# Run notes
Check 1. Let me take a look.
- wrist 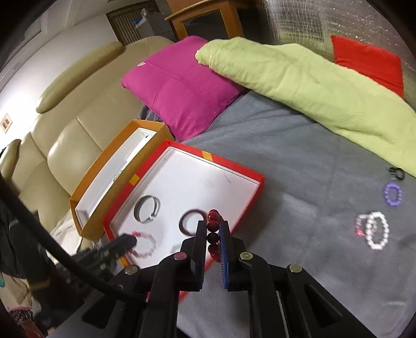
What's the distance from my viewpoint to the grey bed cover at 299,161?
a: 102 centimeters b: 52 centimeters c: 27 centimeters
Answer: c
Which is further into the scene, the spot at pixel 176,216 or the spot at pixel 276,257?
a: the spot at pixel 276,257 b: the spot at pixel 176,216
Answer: b
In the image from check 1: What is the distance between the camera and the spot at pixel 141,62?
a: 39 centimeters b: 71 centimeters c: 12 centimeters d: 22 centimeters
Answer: a
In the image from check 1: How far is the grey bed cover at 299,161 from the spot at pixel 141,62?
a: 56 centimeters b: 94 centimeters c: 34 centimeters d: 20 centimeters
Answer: a
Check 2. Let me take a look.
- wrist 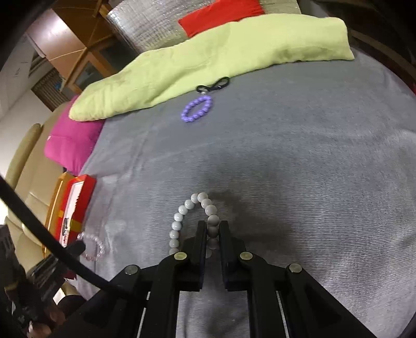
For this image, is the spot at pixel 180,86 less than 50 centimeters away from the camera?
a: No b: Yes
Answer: b
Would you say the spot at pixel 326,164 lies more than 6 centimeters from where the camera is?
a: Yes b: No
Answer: a
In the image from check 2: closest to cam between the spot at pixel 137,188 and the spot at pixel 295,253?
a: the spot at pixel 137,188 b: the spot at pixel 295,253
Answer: b
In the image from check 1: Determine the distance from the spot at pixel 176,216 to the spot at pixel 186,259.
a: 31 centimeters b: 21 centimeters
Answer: b
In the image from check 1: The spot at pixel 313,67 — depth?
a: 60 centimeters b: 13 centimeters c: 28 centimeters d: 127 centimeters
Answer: c
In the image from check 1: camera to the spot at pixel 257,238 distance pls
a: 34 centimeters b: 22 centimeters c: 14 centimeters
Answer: b
